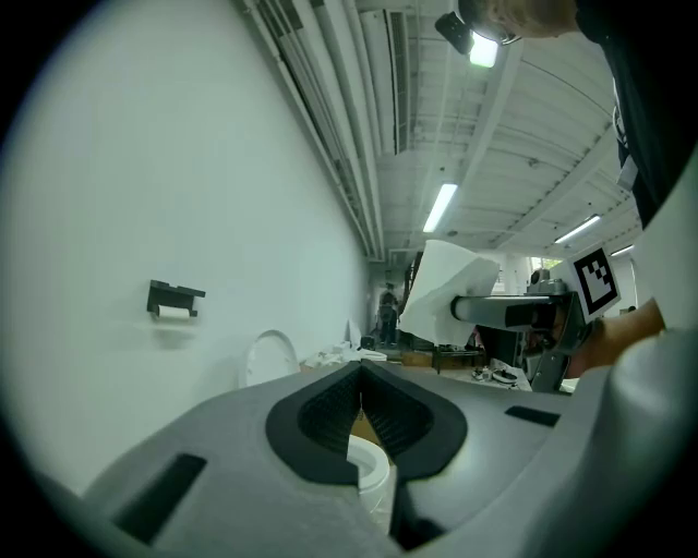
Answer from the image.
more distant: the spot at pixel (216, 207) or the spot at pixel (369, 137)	The spot at pixel (369, 137).
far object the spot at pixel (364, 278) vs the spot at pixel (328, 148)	The spot at pixel (364, 278).
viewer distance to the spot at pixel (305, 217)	1.33 m.
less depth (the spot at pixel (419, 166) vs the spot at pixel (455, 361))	The spot at pixel (419, 166).
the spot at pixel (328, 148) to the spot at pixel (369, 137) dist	0.47 m.
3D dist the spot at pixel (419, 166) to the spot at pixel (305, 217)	1.75 m.
